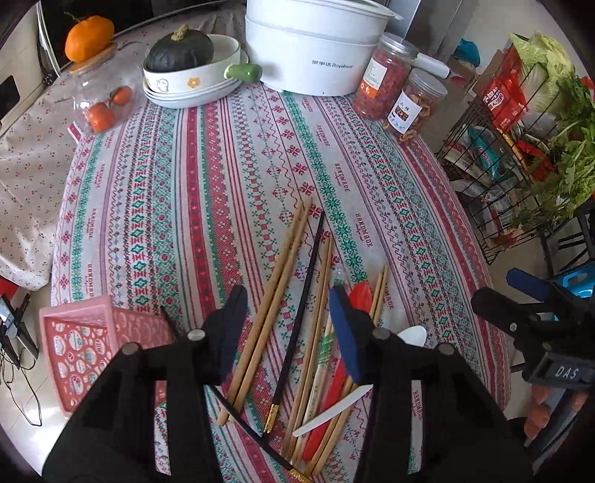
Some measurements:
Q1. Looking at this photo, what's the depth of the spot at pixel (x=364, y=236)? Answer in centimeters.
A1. Roughly 23.7 cm from the viewpoint.

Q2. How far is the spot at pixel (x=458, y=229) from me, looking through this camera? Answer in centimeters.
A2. I'd say 25.6 cm.

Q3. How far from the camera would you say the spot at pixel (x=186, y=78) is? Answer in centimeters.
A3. Its depth is about 21.9 cm.

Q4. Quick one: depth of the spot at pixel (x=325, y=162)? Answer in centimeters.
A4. 26.9 cm or so.

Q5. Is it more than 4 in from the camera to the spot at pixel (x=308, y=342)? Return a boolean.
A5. True

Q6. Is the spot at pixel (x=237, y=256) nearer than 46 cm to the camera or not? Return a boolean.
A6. True

